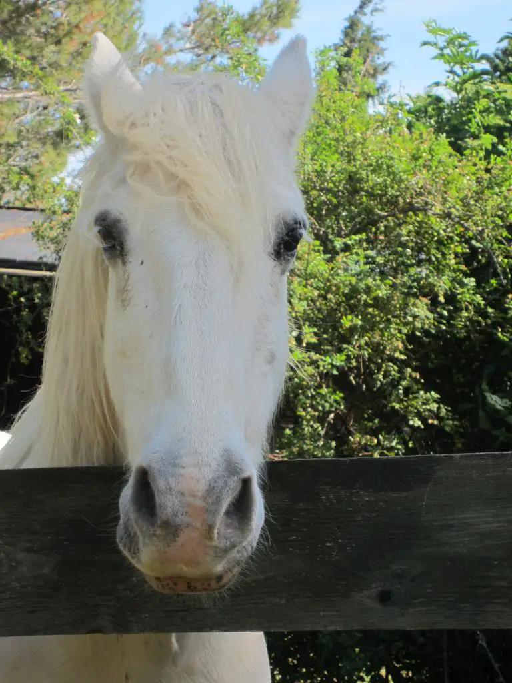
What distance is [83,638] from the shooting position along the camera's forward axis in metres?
1.78

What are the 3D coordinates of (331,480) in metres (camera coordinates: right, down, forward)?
(0.16, 0.30, 1.39)

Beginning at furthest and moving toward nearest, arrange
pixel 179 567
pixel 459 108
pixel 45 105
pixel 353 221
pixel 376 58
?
pixel 376 58, pixel 45 105, pixel 459 108, pixel 353 221, pixel 179 567

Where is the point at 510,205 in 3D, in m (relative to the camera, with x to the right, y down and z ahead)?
(1.72, -0.92, 4.43)

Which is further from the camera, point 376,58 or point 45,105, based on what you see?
point 376,58

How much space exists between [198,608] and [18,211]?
6878mm

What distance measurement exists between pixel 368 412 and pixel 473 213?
1570mm

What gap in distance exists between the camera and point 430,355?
4648mm

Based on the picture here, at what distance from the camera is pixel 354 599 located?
1.37 metres

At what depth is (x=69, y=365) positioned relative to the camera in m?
1.92

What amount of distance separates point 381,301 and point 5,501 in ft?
11.0

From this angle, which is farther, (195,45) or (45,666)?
(195,45)

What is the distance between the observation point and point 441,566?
4.50 ft

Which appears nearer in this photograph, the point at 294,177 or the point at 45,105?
the point at 294,177

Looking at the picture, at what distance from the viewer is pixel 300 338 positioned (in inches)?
175

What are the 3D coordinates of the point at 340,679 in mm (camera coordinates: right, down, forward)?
(551, 2205, 4285)

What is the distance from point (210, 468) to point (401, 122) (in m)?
4.87

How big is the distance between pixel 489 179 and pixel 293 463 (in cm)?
393

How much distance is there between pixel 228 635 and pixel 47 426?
0.82 metres

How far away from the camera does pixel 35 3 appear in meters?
11.9

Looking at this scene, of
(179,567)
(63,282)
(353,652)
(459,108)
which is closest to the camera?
(179,567)

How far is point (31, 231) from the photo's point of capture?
6438 millimetres

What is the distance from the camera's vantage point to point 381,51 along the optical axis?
35.7 metres
